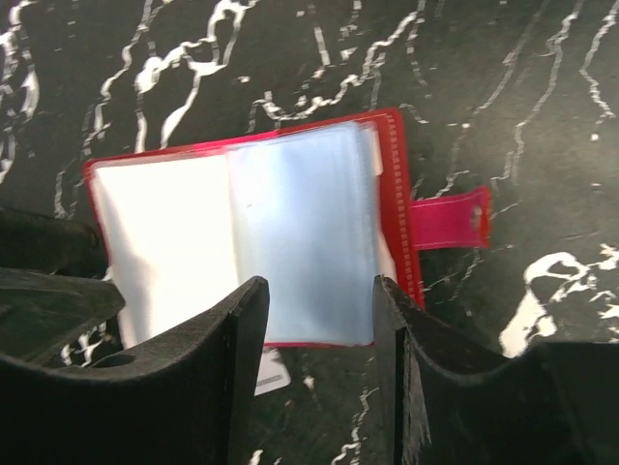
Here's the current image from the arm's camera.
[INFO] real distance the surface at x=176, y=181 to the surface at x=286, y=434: 14 cm
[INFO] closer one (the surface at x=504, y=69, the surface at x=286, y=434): the surface at x=504, y=69
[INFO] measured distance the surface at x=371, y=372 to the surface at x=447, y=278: 6 cm
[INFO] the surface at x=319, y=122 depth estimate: 19 cm
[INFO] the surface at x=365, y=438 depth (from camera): 20 cm
